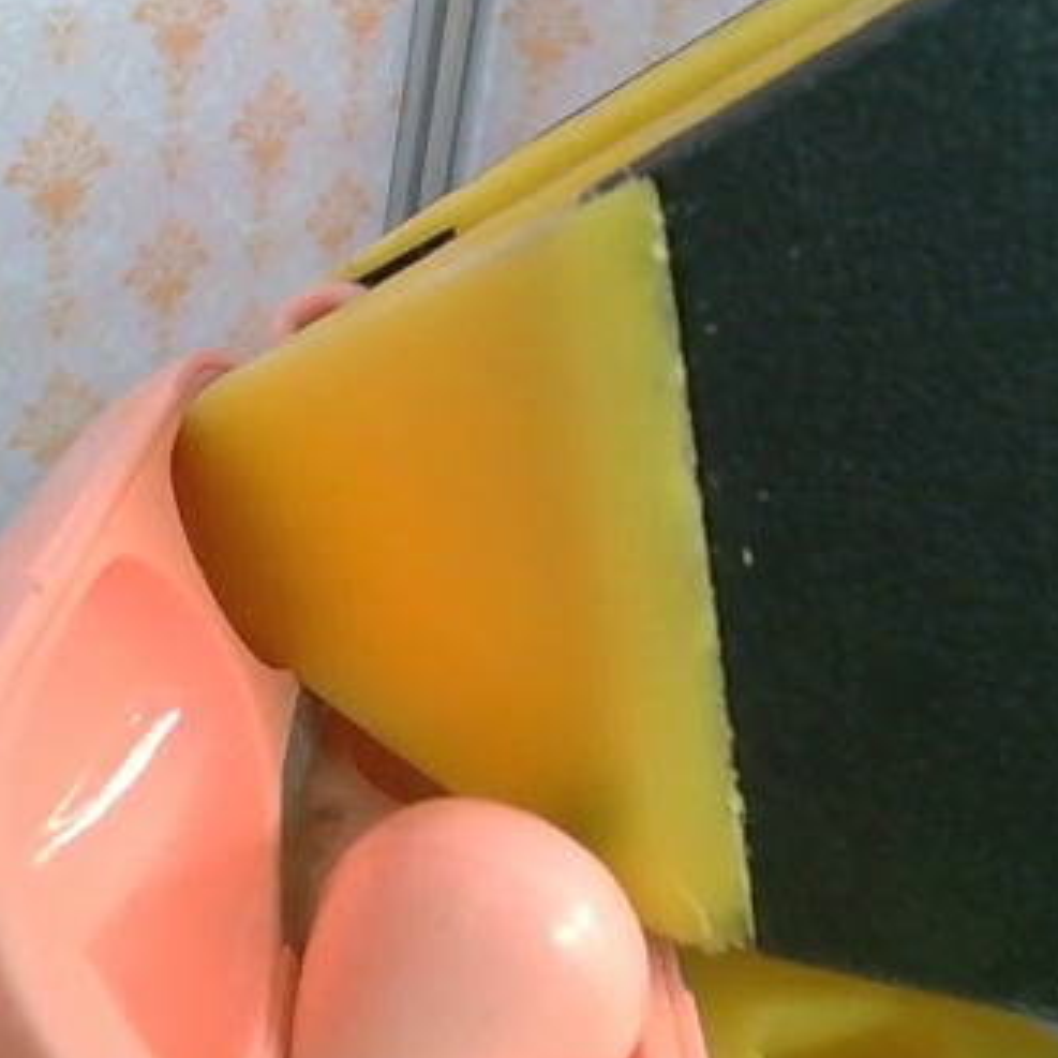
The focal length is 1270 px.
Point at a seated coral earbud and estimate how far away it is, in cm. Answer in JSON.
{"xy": [477, 972], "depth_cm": 5.4}
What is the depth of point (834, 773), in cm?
5.4
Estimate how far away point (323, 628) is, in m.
0.069
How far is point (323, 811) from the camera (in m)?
0.072
